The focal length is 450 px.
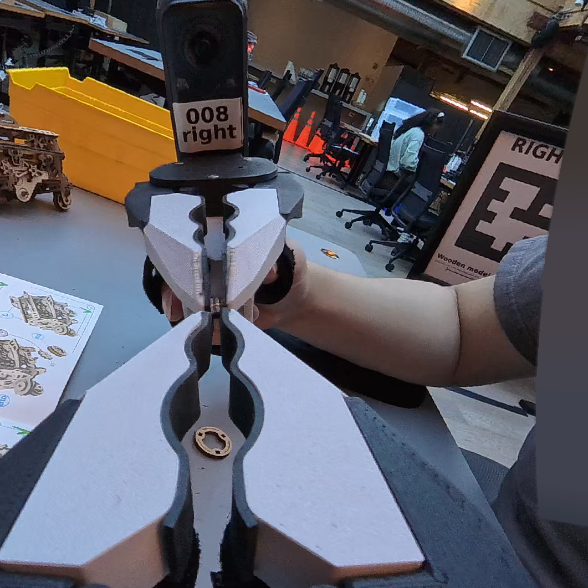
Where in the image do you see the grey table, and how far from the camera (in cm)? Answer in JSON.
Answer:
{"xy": [102, 260], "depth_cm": 42.9}

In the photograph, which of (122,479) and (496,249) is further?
(496,249)

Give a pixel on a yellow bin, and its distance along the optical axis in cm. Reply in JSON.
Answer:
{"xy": [91, 133], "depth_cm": 53.4}

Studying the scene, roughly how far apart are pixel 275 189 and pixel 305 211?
4.382 meters

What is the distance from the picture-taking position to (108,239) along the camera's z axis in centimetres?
47.5

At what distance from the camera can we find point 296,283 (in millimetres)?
361

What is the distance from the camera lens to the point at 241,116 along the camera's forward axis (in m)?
0.270

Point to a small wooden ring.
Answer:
(213,443)

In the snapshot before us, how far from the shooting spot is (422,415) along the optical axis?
0.442m

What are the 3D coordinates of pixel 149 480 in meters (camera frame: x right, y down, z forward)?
(-0.025, 0.032, 0.070)

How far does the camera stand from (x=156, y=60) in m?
1.921

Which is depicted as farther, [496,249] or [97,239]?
[496,249]

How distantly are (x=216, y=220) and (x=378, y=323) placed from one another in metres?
0.209

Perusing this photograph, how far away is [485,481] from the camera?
0.597 meters

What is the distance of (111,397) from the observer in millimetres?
89

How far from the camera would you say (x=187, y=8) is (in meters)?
0.229

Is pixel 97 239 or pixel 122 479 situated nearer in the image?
pixel 122 479

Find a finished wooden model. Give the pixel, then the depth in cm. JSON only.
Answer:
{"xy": [13, 165], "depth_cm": 41.8}

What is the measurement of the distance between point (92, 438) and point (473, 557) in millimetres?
66

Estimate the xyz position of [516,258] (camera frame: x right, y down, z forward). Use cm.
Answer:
(18.4, -2.5, 43.0)

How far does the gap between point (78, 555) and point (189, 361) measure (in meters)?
0.053
